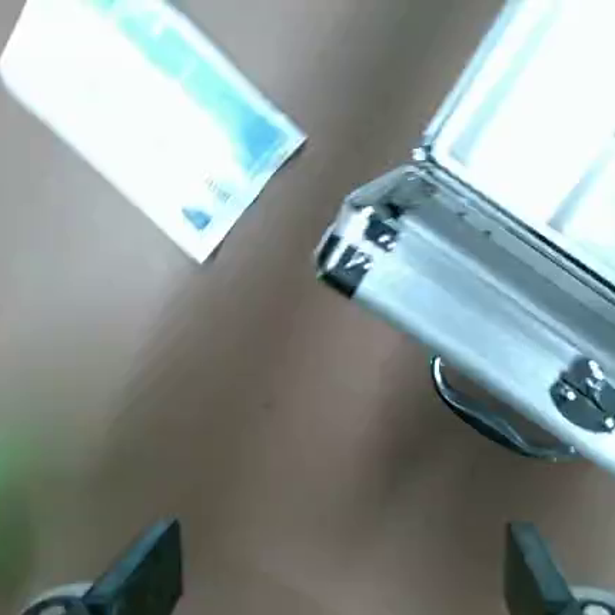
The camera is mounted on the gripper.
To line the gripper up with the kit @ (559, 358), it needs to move 80 millimetres right.
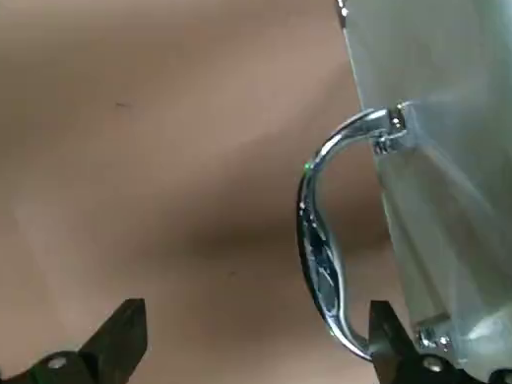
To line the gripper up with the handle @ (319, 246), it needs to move 26 millimetres right.
